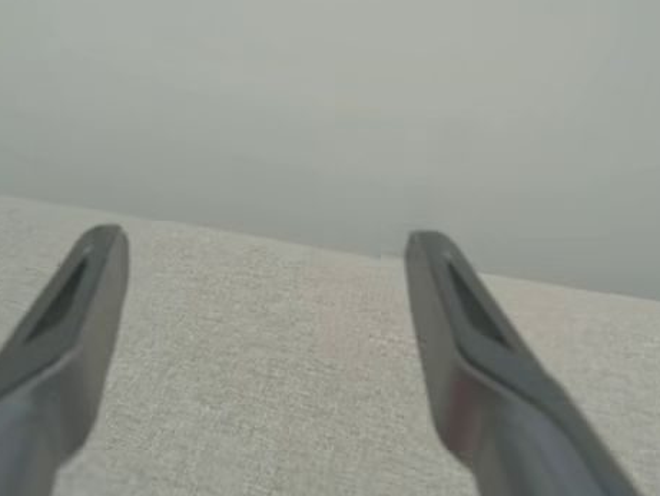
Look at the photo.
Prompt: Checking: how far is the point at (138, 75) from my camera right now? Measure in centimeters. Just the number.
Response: 63.6

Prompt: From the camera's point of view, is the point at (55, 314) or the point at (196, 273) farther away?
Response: point at (196, 273)

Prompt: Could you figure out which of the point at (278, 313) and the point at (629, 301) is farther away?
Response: point at (629, 301)

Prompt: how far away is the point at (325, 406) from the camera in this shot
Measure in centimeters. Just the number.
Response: 32.3

